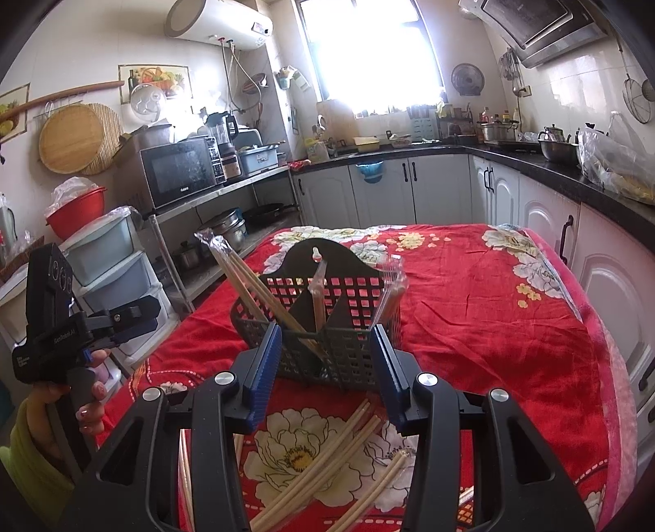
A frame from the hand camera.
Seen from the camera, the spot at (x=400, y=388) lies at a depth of 75 millimeters.
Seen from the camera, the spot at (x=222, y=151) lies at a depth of 1181 millimeters.
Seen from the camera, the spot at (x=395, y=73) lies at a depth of 1678 millimeters.
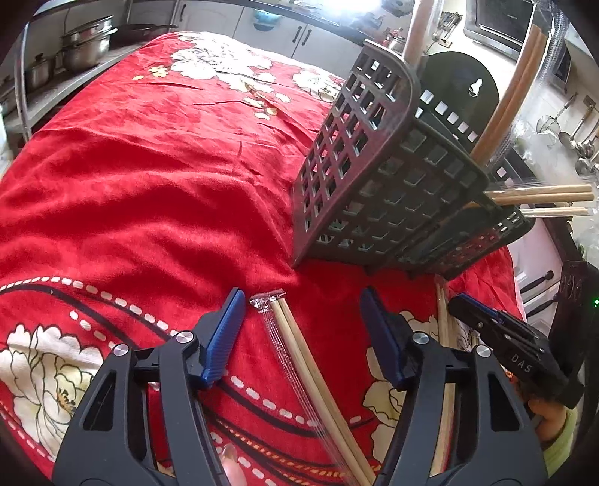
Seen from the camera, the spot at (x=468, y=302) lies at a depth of 156 millimeters.
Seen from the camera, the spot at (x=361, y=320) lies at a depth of 131 millimeters.
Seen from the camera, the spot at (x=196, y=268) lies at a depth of 112 millimeters.
